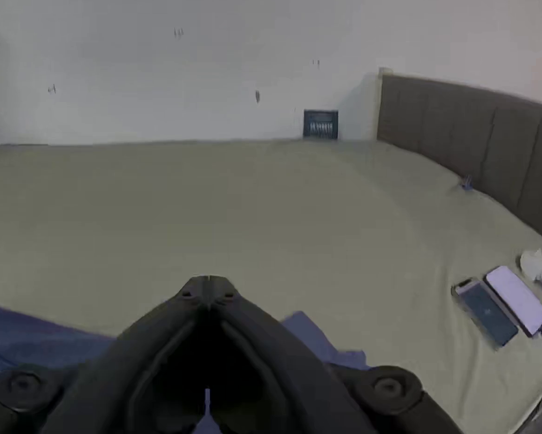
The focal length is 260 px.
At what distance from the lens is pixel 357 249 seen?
0.469 meters

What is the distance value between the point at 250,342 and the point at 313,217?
49.4 centimetres

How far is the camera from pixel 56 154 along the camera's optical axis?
78.7 cm

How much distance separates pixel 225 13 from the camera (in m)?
0.858

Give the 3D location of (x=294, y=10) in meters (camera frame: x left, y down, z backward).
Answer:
(-0.148, -0.872, -0.908)

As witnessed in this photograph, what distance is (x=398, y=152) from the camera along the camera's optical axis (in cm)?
93.6

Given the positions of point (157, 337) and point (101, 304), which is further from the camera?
point (101, 304)

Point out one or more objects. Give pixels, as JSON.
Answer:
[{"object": "dark padded headboard", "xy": [516, 143]}]

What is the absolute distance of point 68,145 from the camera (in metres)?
0.930

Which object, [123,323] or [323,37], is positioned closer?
[123,323]

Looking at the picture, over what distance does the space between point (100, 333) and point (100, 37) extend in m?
1.159

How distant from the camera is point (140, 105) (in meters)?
0.970

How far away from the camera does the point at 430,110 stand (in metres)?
0.812

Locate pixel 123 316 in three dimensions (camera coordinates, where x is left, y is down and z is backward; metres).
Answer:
(0.179, 0.137, -0.294)

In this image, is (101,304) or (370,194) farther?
(370,194)

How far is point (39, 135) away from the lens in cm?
90.4

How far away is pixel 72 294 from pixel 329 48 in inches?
49.90

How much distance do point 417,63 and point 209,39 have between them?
3.619ft
